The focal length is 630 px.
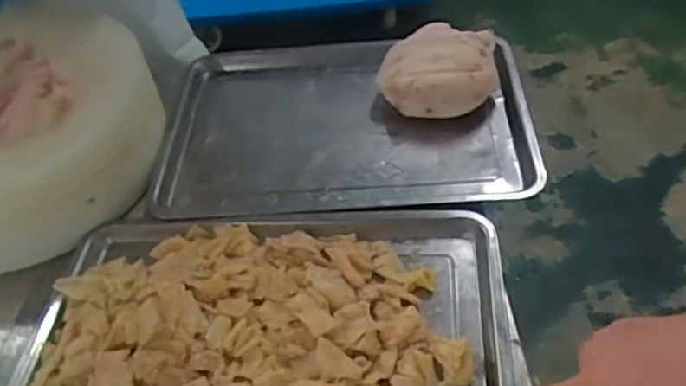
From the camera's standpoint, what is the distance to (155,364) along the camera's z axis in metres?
0.606

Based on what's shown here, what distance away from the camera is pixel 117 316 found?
2.161ft

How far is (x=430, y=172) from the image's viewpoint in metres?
0.788

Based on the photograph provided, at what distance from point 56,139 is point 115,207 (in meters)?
0.107

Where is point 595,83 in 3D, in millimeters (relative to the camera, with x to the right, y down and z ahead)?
(876, -380, 2187)

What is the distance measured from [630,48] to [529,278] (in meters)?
1.217

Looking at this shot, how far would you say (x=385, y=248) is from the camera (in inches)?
27.74

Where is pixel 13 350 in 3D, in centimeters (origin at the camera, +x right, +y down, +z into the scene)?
(-36.2, 17.4, 69.2)

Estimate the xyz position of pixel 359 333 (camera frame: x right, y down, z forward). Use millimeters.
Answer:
(17, 138, 616)

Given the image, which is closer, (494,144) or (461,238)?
(461,238)

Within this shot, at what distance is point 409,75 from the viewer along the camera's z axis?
835mm

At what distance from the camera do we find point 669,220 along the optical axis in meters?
1.704

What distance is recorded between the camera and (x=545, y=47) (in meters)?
2.484

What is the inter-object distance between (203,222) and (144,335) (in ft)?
0.606

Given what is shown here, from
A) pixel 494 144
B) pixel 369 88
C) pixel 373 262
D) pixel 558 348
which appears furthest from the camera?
pixel 558 348

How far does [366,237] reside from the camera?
723 mm

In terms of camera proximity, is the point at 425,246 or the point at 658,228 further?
the point at 658,228

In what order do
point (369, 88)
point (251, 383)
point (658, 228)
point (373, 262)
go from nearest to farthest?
1. point (251, 383)
2. point (373, 262)
3. point (369, 88)
4. point (658, 228)

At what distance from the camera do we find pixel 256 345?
614mm

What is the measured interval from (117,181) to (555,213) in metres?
1.325

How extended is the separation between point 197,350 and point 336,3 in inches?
97.27

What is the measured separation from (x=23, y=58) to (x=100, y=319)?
1.200 ft
